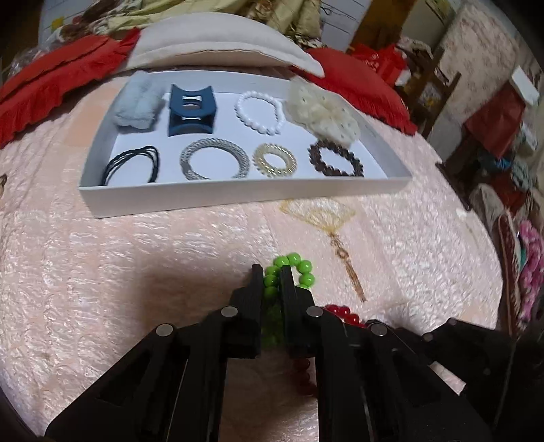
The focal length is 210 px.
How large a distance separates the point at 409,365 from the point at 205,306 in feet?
0.343

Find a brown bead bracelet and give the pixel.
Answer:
(335, 157)

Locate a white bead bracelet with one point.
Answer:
(259, 112)

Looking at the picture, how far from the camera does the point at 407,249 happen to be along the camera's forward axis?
189 millimetres

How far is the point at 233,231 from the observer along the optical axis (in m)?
0.142

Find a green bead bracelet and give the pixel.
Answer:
(302, 268)

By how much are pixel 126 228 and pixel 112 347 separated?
7.8 cm

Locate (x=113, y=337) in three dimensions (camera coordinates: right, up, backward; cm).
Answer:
(-8.8, -6.4, -8.0)

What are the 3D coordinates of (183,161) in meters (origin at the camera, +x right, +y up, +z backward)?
(-0.072, 0.051, -0.159)

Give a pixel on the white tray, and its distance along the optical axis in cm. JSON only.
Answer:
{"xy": [237, 193], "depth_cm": 14.3}

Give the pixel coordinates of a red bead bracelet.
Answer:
(343, 311)

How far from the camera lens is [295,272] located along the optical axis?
0.139 metres

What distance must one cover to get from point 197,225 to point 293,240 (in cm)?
6.9

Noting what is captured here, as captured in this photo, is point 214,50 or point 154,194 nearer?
point 154,194

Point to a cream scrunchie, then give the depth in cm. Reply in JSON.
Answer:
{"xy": [323, 112], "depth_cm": 23.5}

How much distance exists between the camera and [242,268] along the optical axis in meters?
0.129

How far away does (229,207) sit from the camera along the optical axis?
0.152 m

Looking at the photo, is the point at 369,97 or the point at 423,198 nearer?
the point at 423,198

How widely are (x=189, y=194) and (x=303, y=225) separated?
88mm

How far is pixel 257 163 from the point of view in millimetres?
181

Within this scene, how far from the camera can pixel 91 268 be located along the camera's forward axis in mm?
95

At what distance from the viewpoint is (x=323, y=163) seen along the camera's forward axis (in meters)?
0.209

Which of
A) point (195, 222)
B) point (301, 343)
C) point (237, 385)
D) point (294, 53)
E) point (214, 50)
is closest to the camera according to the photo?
point (301, 343)
